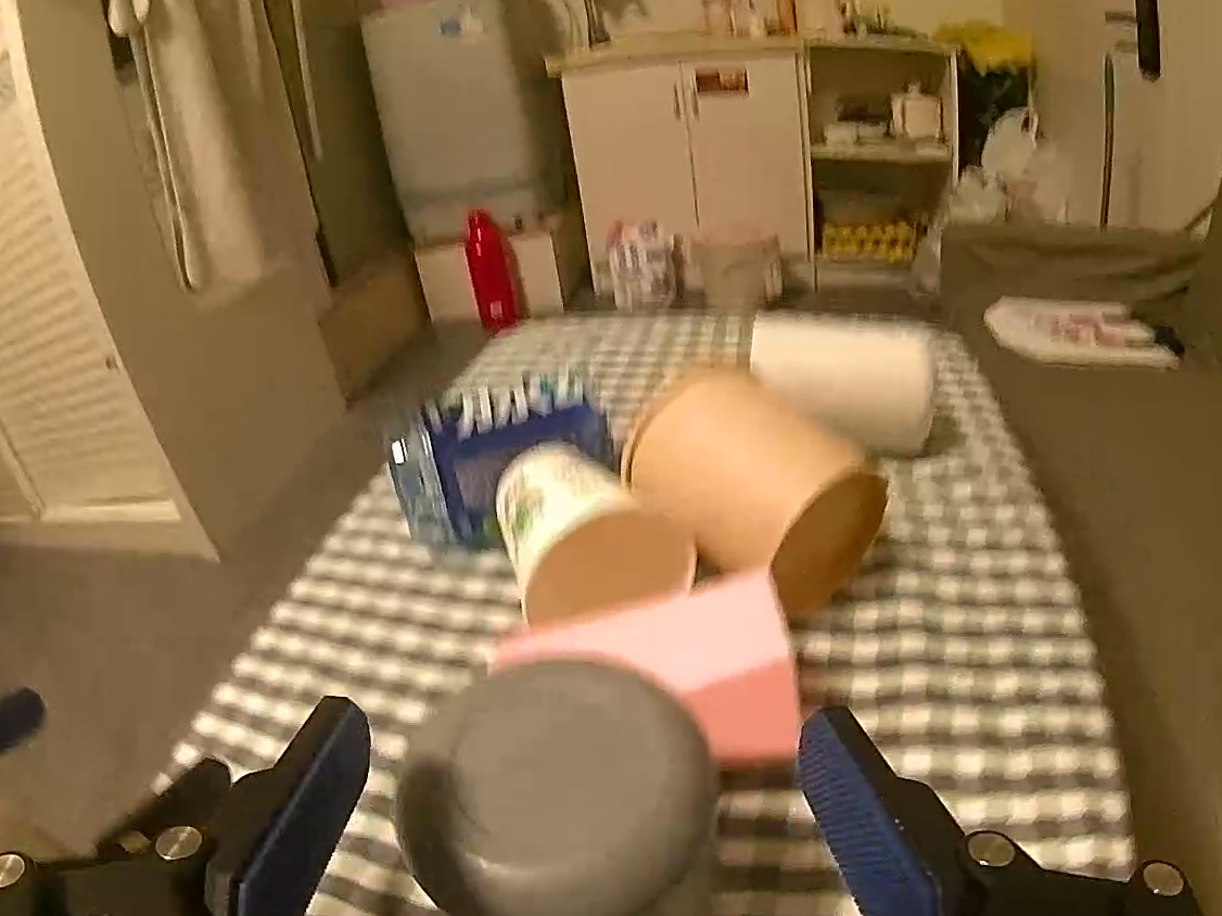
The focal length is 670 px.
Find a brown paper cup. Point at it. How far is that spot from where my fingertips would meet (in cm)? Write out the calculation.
Where the fingertips would meet: at (592, 715), depth ≈ 12.9 cm
Brown paper cup: at (771, 493), depth ≈ 24.0 cm
Ahead = object depth - fingertip depth = 24.0 - 12.9 = 11.1 cm
Right of the fingertips ≈ 6.7 cm
Down from the fingertips ≈ -5.0 cm
Distance = sqrt(ahead^2 + right^2 + down^2) = sqrt(11.1^2 + 6.7^2 + (-5.0)^2) = 13.9 cm
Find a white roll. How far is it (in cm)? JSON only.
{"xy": [867, 380], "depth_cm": 32.5}
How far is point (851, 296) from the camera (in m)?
1.819
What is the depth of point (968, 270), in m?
0.955
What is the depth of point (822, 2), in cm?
144.2
